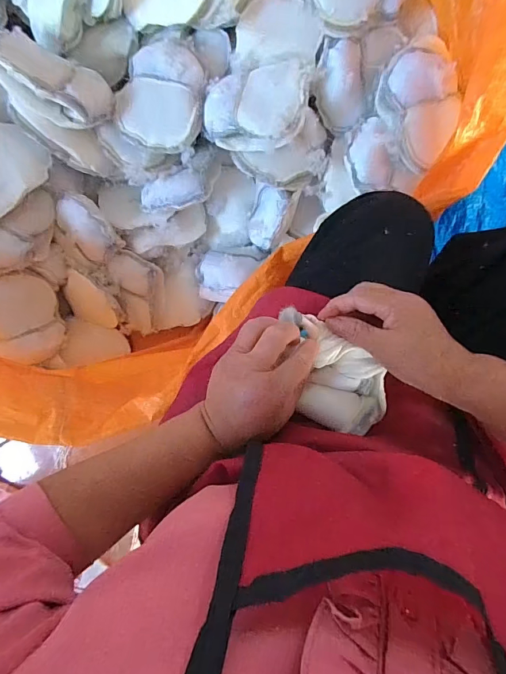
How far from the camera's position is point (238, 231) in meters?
0.757

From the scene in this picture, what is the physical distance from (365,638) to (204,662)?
70 mm

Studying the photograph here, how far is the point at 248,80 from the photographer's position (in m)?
0.599

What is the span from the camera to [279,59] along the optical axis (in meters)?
0.595

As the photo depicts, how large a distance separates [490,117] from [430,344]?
0.365 m

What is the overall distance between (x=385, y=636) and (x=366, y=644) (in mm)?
11

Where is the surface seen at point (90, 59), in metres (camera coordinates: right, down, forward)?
(-0.283, -0.485, 0.664)

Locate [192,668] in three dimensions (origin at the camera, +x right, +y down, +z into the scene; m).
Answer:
(-0.024, 0.133, 0.152)

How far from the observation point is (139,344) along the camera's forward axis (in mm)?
814

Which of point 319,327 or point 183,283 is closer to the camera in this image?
point 319,327

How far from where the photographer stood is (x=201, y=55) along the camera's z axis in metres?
0.637

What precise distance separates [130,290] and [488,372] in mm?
628

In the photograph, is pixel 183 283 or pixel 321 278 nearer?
pixel 321 278

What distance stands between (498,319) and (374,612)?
1.101ft

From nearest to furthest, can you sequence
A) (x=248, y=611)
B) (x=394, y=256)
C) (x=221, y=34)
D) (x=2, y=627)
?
1. (x=248, y=611)
2. (x=2, y=627)
3. (x=394, y=256)
4. (x=221, y=34)

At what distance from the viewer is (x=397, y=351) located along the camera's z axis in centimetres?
32.4

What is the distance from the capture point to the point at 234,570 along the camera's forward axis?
19.0cm

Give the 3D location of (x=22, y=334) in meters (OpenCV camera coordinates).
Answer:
(-0.423, -0.005, 0.697)

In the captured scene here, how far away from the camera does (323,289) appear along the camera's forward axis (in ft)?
1.634

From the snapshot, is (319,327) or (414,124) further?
(414,124)

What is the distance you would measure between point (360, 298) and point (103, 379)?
1.498ft

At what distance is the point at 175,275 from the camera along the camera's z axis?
773 millimetres

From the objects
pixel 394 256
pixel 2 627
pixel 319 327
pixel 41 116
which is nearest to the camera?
pixel 2 627
